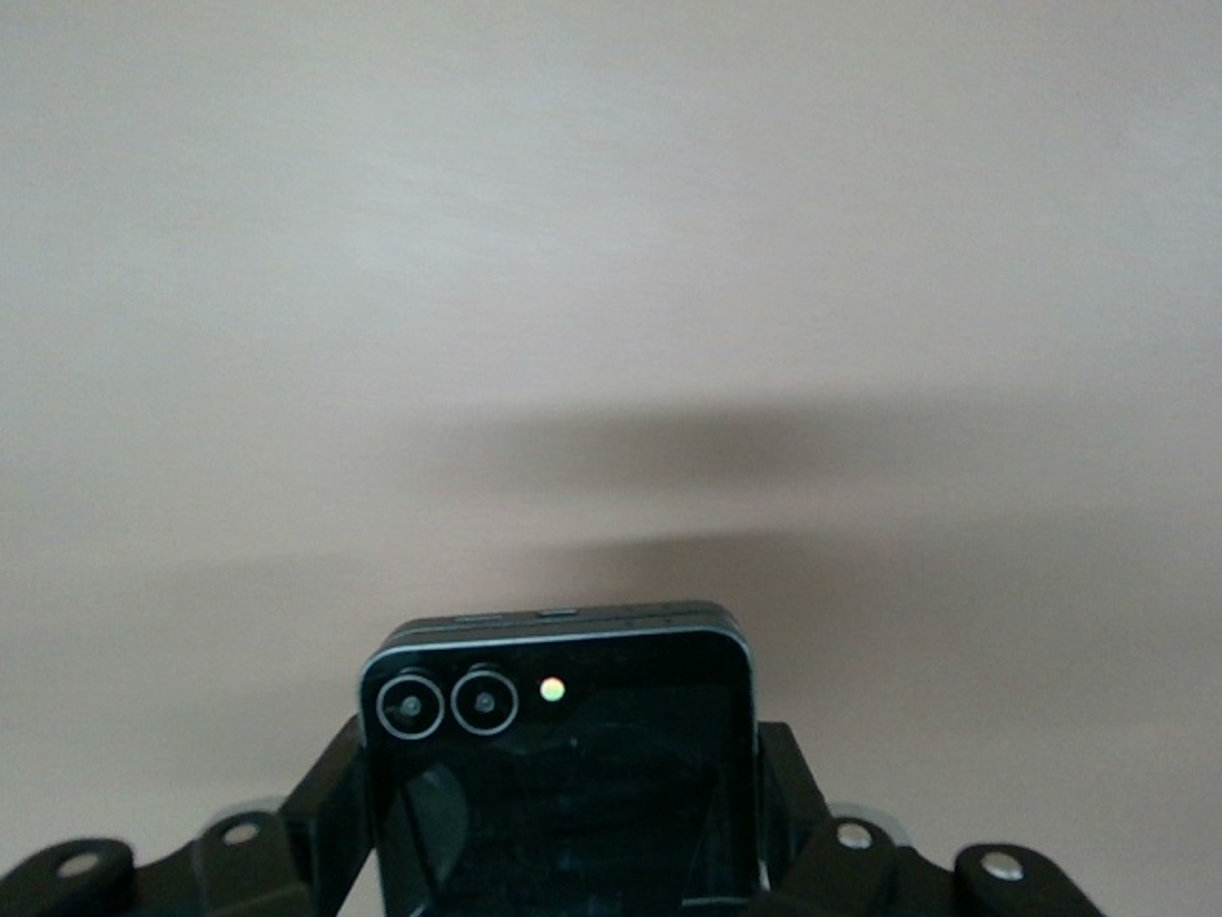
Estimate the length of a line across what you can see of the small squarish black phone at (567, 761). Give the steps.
Physical size ≈ 6.9 cm
Opposite edges: (368, 767), (754, 757)
Size in pixels = √((754 − 368)² + (767 − 757)²) = 386 px
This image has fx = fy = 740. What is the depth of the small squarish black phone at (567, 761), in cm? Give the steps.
Distance = focal length × physical size / size in pixels = 740 × 6.9 / 386 = 13.2 cm
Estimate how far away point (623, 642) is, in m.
0.130
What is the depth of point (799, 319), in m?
0.260
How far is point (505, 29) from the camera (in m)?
0.241
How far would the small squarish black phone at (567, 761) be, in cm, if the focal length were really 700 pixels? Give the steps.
Distance = focal length × physical size / size in pixels = 700 × 6.9 / 386 = 12.5 cm
